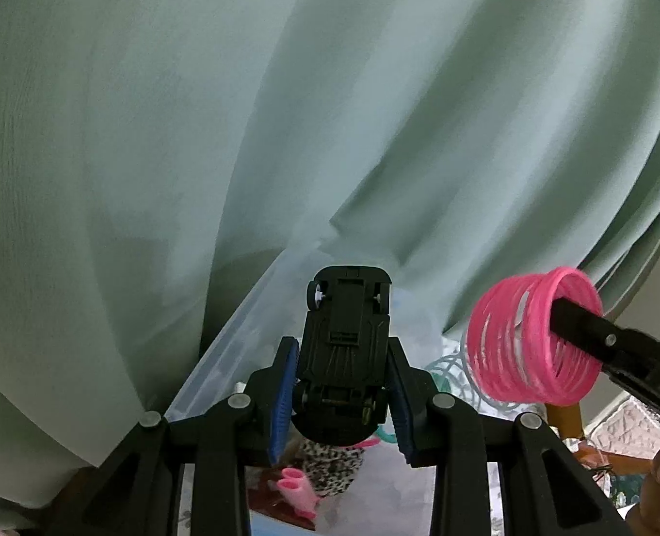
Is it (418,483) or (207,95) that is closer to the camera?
(207,95)

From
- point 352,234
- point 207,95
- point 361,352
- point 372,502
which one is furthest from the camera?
point 352,234

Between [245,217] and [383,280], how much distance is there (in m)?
0.322

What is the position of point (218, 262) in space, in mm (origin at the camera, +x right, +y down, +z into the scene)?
(-175, -9, 449)

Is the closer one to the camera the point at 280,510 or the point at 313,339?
the point at 313,339

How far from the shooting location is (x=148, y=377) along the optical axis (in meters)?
0.279

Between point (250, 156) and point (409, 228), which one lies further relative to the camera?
point (409, 228)

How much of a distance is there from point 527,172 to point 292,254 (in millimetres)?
352

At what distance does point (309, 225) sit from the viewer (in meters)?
0.438

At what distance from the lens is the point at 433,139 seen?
1.153 ft

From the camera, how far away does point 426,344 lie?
331mm

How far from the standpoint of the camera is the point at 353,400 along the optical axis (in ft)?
0.321

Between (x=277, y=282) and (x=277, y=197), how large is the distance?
0.409 feet

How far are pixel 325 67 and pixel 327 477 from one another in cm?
44.3

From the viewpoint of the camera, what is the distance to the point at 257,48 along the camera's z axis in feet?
0.537

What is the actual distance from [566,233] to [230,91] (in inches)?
18.18

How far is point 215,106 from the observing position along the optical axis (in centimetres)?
17.8

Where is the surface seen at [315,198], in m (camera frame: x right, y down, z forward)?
(-0.019, -0.095, 0.401)

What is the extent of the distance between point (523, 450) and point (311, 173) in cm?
36.3

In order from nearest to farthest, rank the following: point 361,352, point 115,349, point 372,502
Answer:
point 361,352
point 115,349
point 372,502

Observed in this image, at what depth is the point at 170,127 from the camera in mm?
158

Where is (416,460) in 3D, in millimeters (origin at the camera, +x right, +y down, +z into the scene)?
(22, 51, 64)

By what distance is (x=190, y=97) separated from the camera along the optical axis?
154 mm
